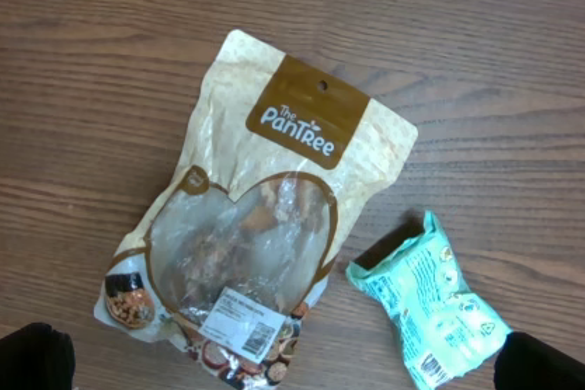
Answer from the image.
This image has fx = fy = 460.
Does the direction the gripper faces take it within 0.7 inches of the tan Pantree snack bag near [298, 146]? no
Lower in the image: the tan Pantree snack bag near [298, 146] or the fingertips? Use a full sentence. In the image, the fingertips appear lower than the tan Pantree snack bag near [298, 146].
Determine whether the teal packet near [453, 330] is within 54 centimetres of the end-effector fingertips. yes
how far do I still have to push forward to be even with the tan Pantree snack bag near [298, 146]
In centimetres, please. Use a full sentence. Depth-wise, along the approach, the tan Pantree snack bag near [298, 146] lies in front of the fingers by 21.6 centimetres.
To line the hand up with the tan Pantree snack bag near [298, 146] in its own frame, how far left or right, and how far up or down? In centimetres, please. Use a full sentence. To center the tan Pantree snack bag near [298, 146] on the tool axis, the gripper moves 1.3 centimetres to the right and 3.6 centimetres down.
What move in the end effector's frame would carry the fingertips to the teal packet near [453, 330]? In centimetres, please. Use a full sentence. In the end effector's own frame, reaching the teal packet near [453, 330] takes a move of 12.0 centimetres to the right, 15.1 centimetres down and 16.7 centimetres forward.
